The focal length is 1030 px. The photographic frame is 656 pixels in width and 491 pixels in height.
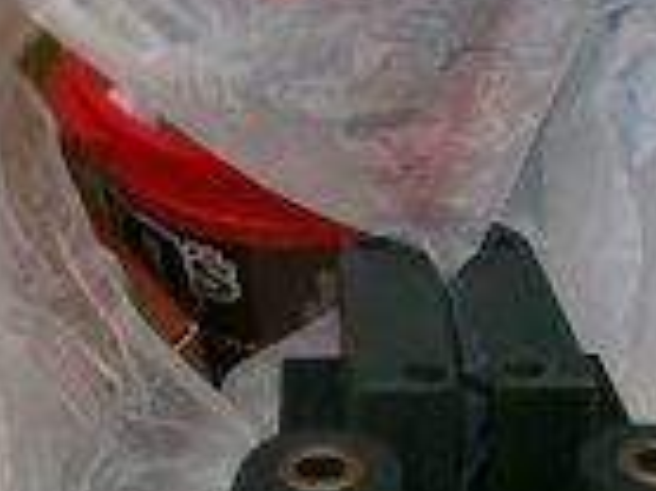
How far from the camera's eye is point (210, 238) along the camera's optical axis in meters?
0.122

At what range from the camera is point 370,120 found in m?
0.106

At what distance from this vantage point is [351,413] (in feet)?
0.268

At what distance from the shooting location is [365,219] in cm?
10.8

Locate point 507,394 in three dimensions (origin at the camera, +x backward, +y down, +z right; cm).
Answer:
(-7.8, 1.1, 1.4)

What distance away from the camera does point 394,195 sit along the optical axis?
107 mm

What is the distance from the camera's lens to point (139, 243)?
139mm

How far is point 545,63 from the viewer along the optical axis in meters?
0.108

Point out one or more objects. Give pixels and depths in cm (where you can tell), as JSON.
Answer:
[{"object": "red-lidded cup", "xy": [191, 195], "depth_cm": 11.9}, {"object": "film", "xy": [474, 134]}]

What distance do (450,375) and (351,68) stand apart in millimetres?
38

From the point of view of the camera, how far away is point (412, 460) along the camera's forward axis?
80 mm

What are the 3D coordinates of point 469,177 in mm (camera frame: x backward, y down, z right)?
(-108, -7, 15)

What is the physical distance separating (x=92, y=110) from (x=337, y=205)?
36 millimetres
